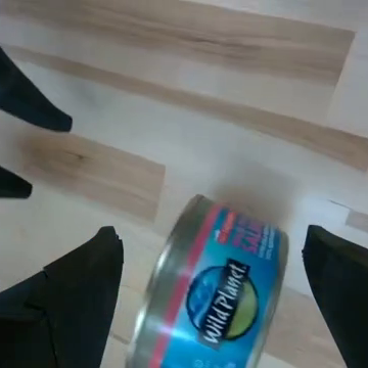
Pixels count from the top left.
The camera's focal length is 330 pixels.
Q: Which direction along each gripper axis, and how far, to get the fingertips on the tin located at (209, 291) (centimeters)? Use a full sentence.
A: In the end effector's own frame, reaching the tin located at (209, 291) takes a move of 0.1 cm left, 1.8 cm down and 0.1 cm back.
